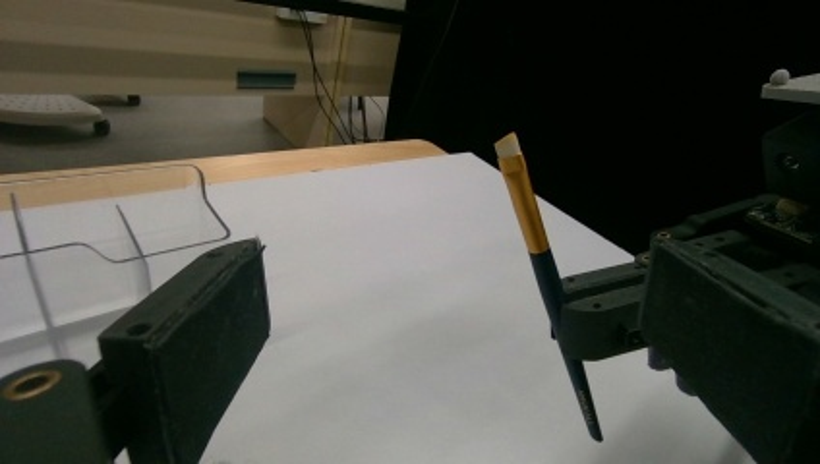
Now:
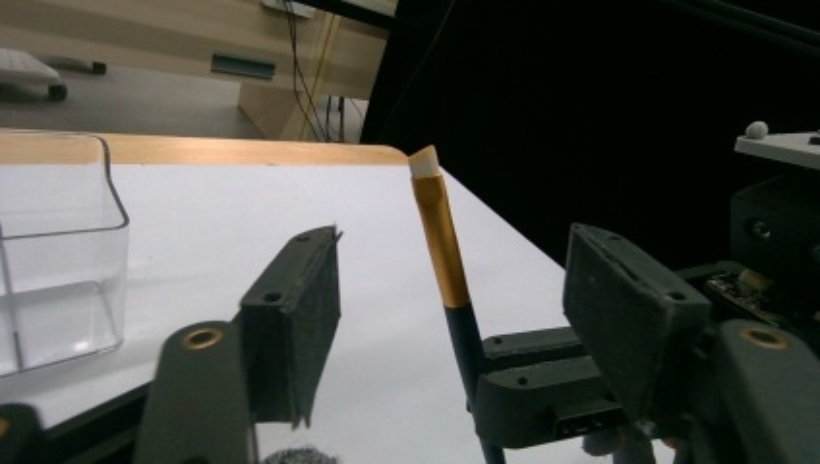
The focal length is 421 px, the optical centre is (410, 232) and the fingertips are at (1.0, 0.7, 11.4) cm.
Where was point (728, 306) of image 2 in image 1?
[767, 232]
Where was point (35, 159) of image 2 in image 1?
[148, 189]
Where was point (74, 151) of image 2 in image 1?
[173, 178]
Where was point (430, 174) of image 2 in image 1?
[513, 154]
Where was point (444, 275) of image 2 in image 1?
[527, 228]
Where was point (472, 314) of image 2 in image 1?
[552, 257]
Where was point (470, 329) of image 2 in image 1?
[551, 270]
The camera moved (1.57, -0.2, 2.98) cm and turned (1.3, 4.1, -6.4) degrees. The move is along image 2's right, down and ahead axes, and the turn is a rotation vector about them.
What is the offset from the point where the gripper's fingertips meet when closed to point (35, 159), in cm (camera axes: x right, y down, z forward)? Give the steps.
In image 1: (148, 189)
Lens distortion: small
Corrected for the turn = (148, 189) rotated by (-1.3, -4.1, 6.4) degrees = (111, 165)
Parallax in x = 111 - 35 = 76 px
Pixels from centre = 111 - 410 = -299 px
Depth = (focal length × move right - pixels from centre × move ahead) / parallax = (421 × 1.57 - (-299) × 2.98) / 76 = (660.97 - (-891.02)) / 76 = 1551.99 / 76 = 20.4 cm
Right of the camera = (x - centre x) × depth / focal length = (35 - 410) × 20.4 / 421 = -18.2 cm
Down from the camera = (y - centre y) × depth / focal length = (159 - 232) × 20.4 / 421 = -3.5 cm
From the fingertips = (right, down, depth) - fingertips = (-18.2, -3.5, 20.4) - (1.0, 0.7, 11.4) = (-19.2, -4.2, 9.0) cm
Between the fingers? no
